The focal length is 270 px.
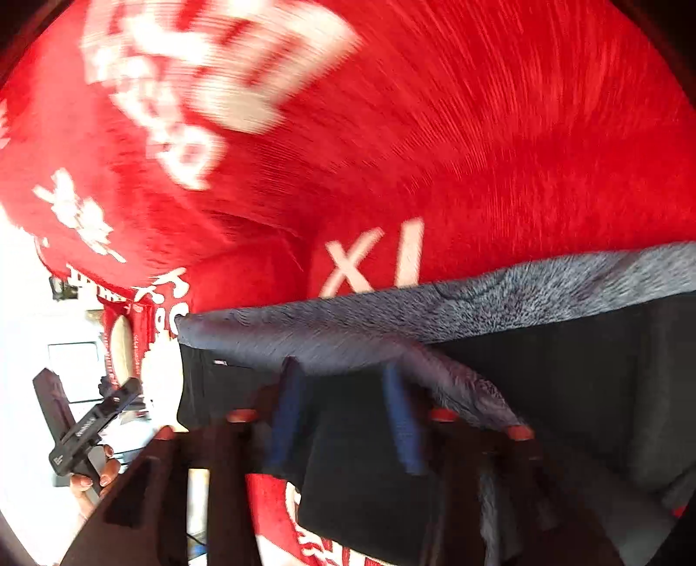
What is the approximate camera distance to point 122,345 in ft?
3.04

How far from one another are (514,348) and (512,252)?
0.170 ft

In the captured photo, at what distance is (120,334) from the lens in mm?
931

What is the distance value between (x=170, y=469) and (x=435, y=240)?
0.17 metres

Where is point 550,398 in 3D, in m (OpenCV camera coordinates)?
(0.101, 0.050, 0.093)

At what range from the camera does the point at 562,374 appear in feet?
0.30

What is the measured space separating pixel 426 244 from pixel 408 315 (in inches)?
1.86

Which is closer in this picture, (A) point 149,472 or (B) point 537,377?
(A) point 149,472

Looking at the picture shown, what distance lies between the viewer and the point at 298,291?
0.843ft

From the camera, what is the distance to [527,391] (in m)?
0.10

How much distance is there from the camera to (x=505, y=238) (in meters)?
0.12

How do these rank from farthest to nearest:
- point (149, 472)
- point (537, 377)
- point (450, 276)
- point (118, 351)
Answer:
point (118, 351), point (450, 276), point (537, 377), point (149, 472)

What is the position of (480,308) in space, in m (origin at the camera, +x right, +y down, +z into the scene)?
(0.067, 0.007, 0.119)

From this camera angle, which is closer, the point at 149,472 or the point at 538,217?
the point at 149,472

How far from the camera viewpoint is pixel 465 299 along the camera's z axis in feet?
0.40

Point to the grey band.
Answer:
(392, 314)

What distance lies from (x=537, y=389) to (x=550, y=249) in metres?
0.07

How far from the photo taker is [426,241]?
0.16 metres

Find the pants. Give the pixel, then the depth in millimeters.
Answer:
[566, 370], 91 millimeters
